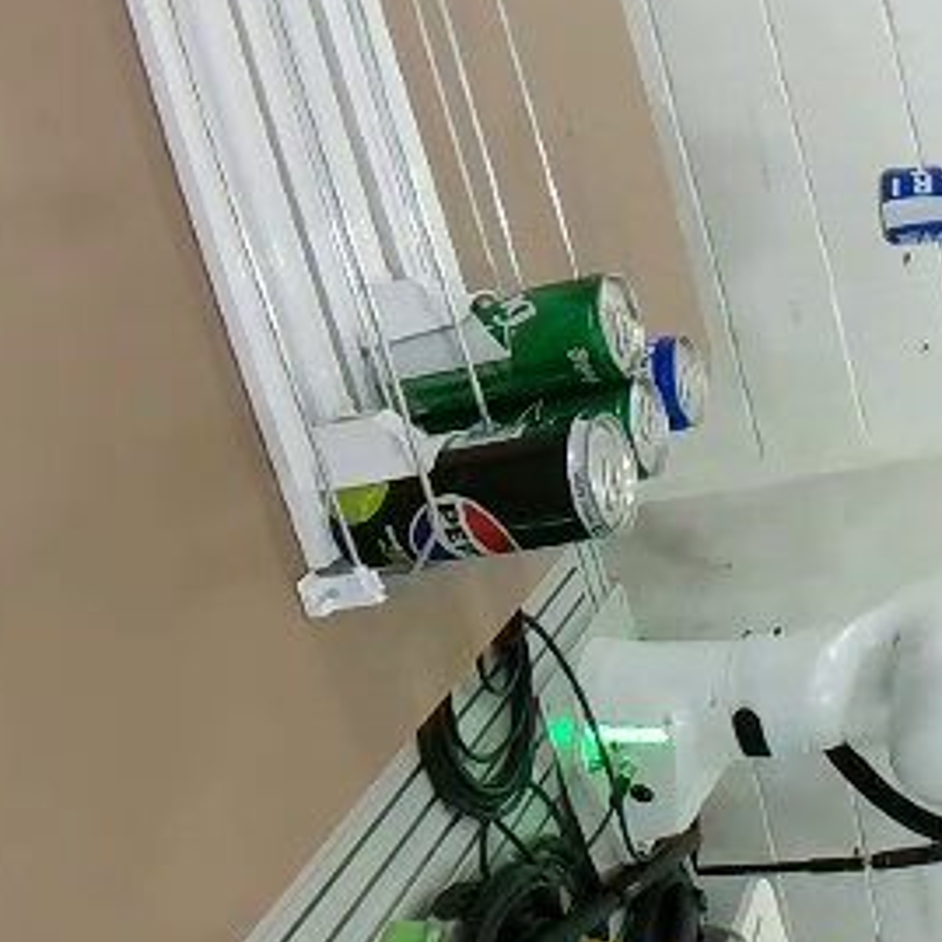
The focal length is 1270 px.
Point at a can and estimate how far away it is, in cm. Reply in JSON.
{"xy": [555, 485], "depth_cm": 52.6}
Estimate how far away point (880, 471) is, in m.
2.08
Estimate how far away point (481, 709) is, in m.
1.00
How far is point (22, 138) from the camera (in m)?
0.43
